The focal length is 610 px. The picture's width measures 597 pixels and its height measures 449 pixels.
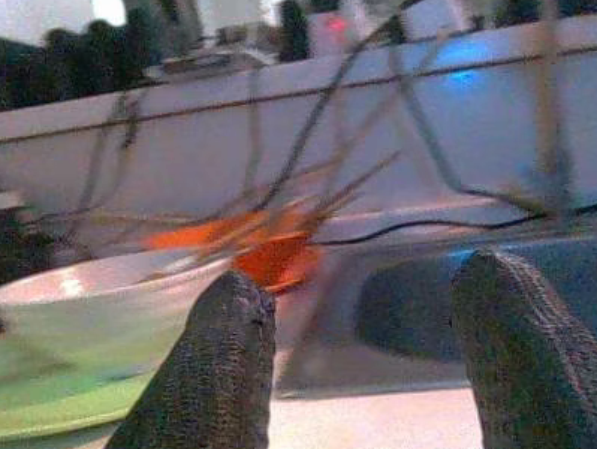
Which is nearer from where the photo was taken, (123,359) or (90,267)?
(123,359)

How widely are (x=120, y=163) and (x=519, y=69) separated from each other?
509 millimetres

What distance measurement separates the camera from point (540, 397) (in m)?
0.07

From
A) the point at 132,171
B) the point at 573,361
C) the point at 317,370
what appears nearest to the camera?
the point at 573,361

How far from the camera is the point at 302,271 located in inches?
23.58

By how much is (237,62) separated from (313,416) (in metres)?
0.51

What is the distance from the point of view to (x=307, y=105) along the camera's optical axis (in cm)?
73.9

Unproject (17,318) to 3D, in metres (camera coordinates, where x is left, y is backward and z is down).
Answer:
(0.164, -0.356, 0.055)

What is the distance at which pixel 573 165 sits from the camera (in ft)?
2.34

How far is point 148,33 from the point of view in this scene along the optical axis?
82.2 cm

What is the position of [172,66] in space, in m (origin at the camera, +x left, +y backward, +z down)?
(0.146, -0.720, -0.183)

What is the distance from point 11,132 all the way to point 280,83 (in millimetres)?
376

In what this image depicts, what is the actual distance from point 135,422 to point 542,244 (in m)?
0.63

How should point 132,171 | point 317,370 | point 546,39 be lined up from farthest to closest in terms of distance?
point 132,171
point 546,39
point 317,370

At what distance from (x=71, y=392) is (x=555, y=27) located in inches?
23.02

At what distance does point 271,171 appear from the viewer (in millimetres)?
758

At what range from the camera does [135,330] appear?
360 millimetres

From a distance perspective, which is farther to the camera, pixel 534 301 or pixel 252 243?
pixel 252 243

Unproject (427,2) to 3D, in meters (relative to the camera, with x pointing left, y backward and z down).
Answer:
(-0.143, -0.676, -0.246)

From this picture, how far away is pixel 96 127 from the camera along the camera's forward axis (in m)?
0.80

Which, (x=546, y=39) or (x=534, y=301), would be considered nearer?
(x=534, y=301)

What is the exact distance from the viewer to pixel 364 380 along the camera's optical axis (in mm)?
332

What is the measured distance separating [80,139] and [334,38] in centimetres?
35.7
